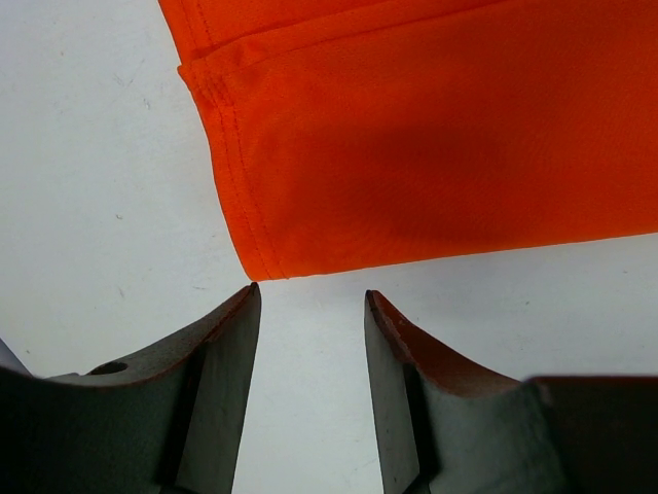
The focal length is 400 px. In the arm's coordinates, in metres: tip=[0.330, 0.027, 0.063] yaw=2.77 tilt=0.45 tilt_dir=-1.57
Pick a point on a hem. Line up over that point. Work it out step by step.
Hem: at (231, 175)
Spot straight below the gripper: (331, 248)
Error right in the picture ≈ -0.045 m
Error up in the picture ≈ 0.033 m
Picture right, in the arm's axes = (cos(yaw), sin(yaw)) = (cos(2.77), sin(2.77)) = (-0.932, 0.363)
Picture up, in the arm's axes = (-sin(yaw), cos(yaw)) = (-0.363, -0.932)
Move = error right * picture right + error up * picture up = -0.045 * (-0.932, 0.363) + 0.033 * (-0.363, -0.932) = (0.030, -0.047) m
Goal = tip + move = (0.330, 0.027) + (0.030, -0.047) = (0.360, -0.020) m
Distance to move = sqrt(0.030^2 + (-0.047)^2) = 0.056 m
Lined up to begin with (within 0.02 m)? 0.056 >= 0.02, so no
